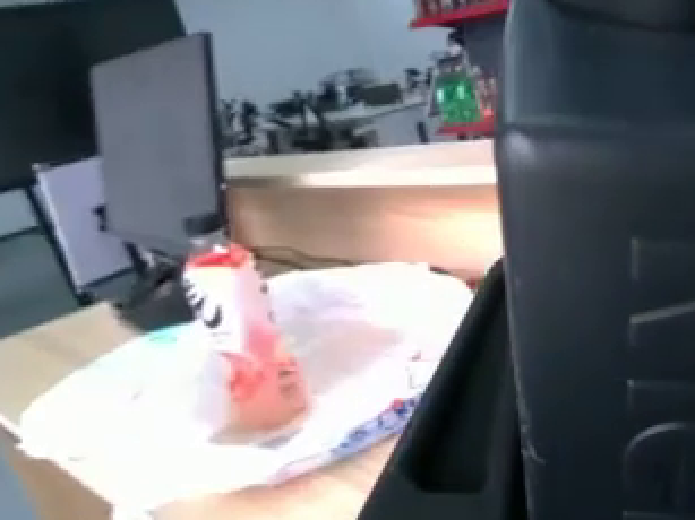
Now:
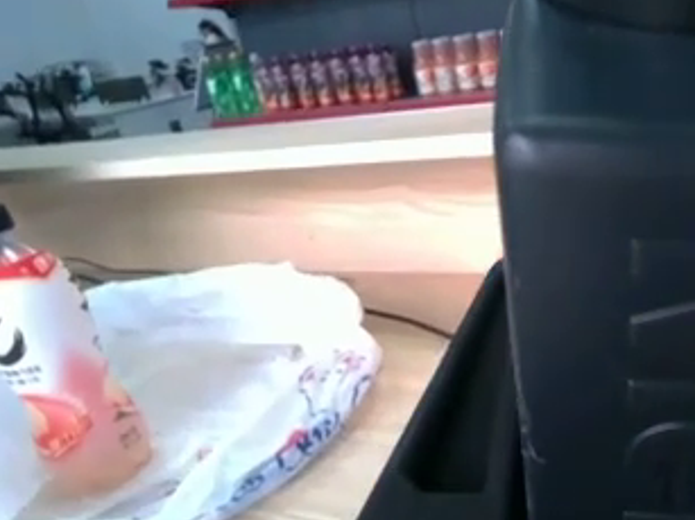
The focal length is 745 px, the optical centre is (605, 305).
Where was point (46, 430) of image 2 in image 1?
[233, 378]
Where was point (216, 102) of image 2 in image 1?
[443, 110]
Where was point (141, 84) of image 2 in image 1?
[396, 90]
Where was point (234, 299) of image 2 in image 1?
[382, 290]
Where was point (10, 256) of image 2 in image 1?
[217, 250]
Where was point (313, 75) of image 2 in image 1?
hidden
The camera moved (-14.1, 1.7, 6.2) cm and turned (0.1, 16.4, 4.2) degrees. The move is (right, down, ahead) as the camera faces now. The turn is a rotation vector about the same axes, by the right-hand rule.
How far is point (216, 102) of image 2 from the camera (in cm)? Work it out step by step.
Match in image 1: (443, 110)
Lens distortion: small
Without the rotation = (443, 110) rotated by (-0.1, -16.4, -4.2) degrees = (182, 111)
Disparity in x = 182 - 216 = -34 px
Pixels from centre = 182 - 605 = -423 px
Depth = (focal length × move right - pixels from centre × move ahead) / disparity = (745 × (-14.1) - (-423) × 6.2) / (-34) = (-10504.5 - (-2622.6)) / (-34) = -7881.9 / (-34) = 231.8 cm
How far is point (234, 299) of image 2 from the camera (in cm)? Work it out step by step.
Match in image 1: (382, 290)
Lens distortion: small
Without the rotation = (382, 290) rotated by (-0.1, -16.4, -4.2) degrees = (120, 317)
Disparity in x = 120 - 234 = -114 px
Pixels from centre = 120 - 605 = -485 px
Depth = (focal length × move right - pixels from centre × move ahead) / disparity = (745 × (-14.1) - (-485) × 6.2) / (-114) = (-10504.5 - (-3007)) / (-114) = -7497.5 / (-114) = 65.8 cm
